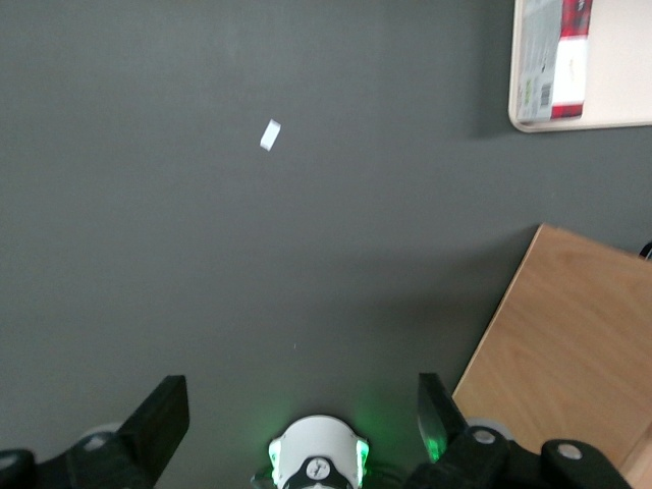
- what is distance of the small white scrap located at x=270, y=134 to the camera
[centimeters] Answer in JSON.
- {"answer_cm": 59.0}
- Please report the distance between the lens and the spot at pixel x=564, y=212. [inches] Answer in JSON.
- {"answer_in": 24.6}
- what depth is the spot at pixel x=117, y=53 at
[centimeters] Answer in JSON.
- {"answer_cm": 55.7}
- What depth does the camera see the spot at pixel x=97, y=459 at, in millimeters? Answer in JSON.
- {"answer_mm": 97}
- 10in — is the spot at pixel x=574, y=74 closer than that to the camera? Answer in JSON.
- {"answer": false}
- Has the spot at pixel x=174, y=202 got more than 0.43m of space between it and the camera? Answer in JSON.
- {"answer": true}
